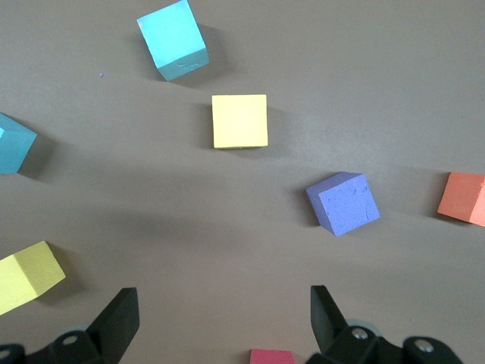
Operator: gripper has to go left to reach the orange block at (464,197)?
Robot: nope
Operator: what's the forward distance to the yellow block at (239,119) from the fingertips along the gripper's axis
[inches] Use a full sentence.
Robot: Measured along the approach axis, the fingertips are short of the yellow block at (239,119) by 7.6 in.
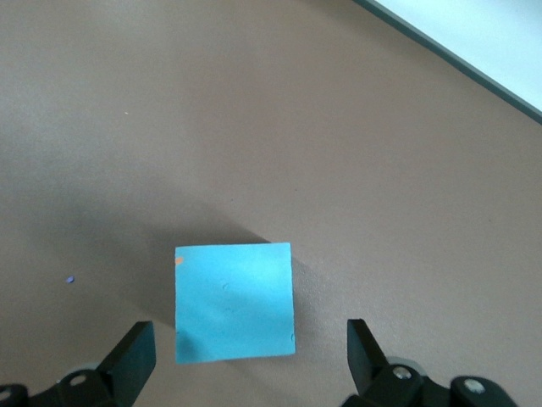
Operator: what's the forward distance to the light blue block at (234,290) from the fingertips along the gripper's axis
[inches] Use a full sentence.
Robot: Measured along the approach axis, the fingertips are short of the light blue block at (234,290) by 0.4 in.
